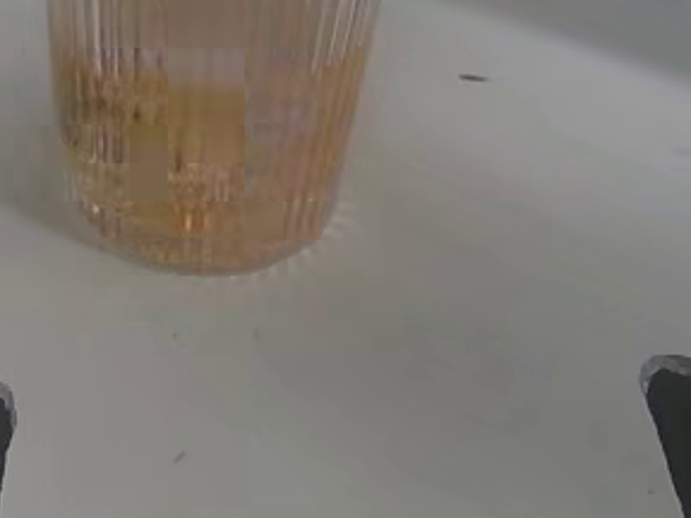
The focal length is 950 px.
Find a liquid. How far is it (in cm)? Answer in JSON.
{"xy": [205, 101], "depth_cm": 18.2}
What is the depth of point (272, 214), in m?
0.21
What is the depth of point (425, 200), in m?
0.22
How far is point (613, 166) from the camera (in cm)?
23.6
